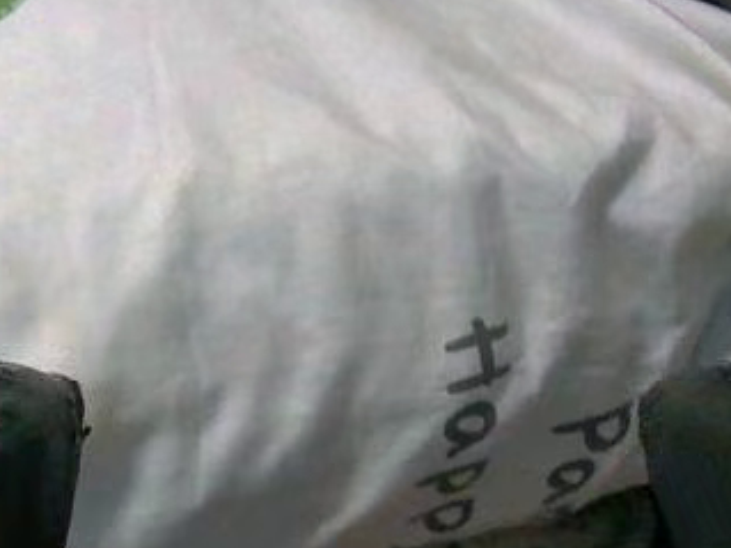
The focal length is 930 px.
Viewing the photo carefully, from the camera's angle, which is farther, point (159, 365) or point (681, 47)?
point (681, 47)

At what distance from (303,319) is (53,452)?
0.483 feet

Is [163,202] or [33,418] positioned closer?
[33,418]

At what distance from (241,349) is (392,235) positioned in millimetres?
48

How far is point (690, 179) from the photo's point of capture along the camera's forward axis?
24.9cm

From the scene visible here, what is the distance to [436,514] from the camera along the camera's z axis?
0.271 meters

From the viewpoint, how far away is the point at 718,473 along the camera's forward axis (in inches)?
3.48

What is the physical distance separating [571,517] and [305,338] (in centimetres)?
17.3

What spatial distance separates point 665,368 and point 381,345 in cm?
8.3

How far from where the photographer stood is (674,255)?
250mm

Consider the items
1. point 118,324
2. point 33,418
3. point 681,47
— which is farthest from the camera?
point 681,47

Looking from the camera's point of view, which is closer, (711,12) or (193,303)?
(193,303)

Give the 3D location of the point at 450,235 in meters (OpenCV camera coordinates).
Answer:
(0.021, -0.009, 0.240)

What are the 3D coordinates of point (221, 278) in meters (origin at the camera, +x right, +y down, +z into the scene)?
(-0.037, 0.001, 0.233)

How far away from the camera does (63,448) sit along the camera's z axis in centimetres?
9.3

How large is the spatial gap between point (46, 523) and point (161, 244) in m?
0.152

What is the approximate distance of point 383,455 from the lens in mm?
246

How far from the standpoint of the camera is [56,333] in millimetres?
227

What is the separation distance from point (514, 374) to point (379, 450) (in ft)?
0.134

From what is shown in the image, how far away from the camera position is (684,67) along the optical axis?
27.3 centimetres

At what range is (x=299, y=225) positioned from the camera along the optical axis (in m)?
0.237

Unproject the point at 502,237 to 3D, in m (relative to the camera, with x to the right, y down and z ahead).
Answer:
(0.035, -0.009, 0.242)

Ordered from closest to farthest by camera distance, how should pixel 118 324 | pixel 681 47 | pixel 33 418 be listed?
pixel 33 418, pixel 118 324, pixel 681 47
